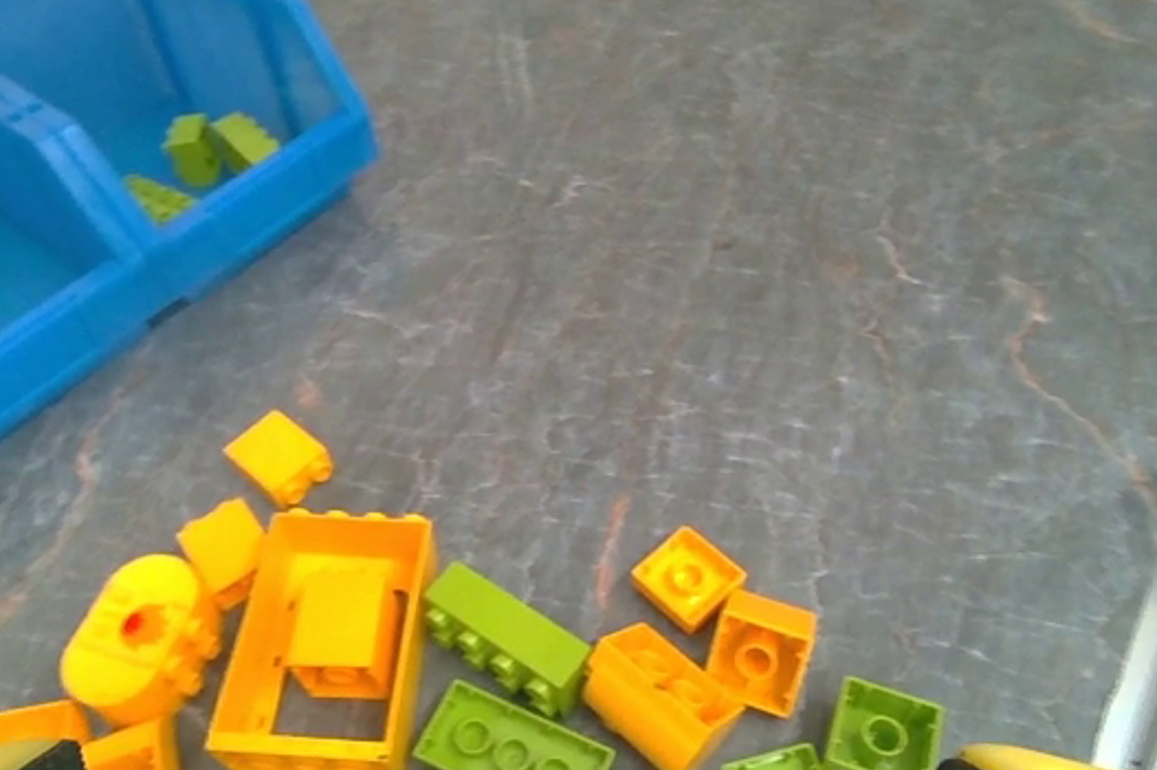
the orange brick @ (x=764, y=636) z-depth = 30.9 centimeters
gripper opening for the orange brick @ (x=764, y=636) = 3.3 centimeters
